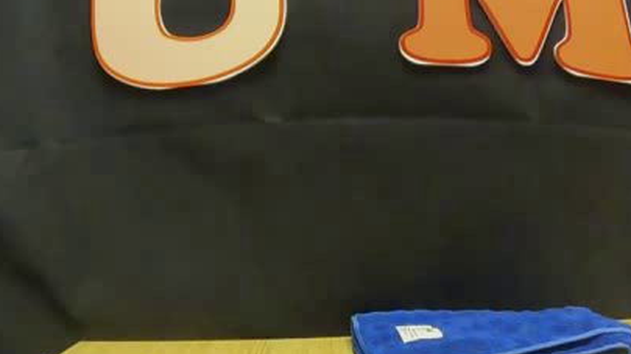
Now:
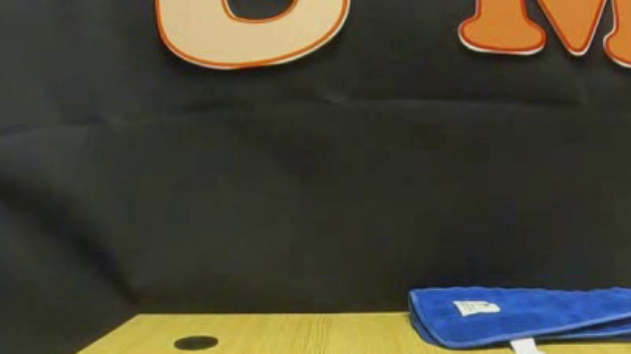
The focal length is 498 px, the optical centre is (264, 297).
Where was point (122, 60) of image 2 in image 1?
[57, 81]
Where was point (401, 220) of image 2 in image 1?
[339, 242]
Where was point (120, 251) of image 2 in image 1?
[57, 278]
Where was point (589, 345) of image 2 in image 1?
out of view
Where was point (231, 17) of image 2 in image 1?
[165, 35]
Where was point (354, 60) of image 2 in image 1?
[291, 76]
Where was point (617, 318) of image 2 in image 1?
[567, 341]
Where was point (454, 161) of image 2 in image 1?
[394, 180]
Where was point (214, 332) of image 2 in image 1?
out of view
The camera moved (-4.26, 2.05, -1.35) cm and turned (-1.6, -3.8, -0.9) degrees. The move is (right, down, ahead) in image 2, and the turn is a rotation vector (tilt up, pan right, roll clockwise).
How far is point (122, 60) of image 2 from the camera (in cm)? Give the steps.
Match in image 1: (57, 81)
Lens distortion: too large to triangulate
Depth ~ 61.4 cm
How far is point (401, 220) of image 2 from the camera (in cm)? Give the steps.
Match in image 1: (339, 242)
Lens distortion: too large to triangulate
Depth ~ 65.9 cm
